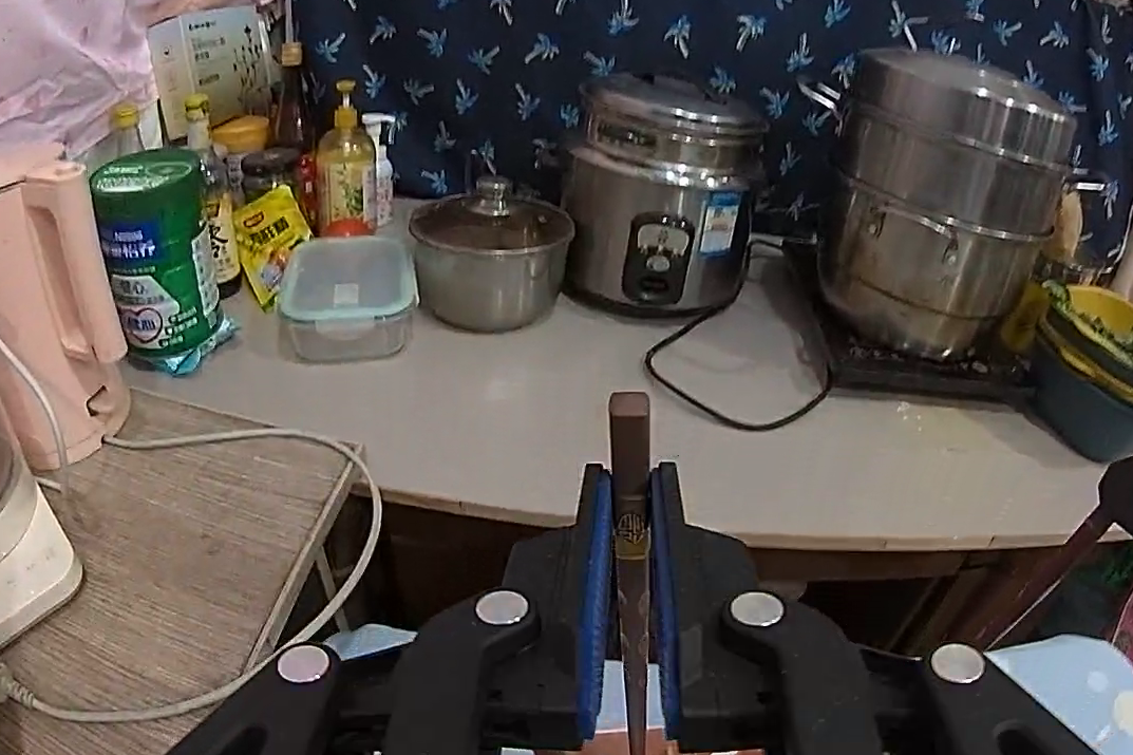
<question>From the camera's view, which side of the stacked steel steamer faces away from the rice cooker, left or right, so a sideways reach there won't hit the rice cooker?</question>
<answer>right</answer>
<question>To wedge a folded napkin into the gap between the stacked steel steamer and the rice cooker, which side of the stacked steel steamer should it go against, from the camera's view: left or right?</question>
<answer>left</answer>
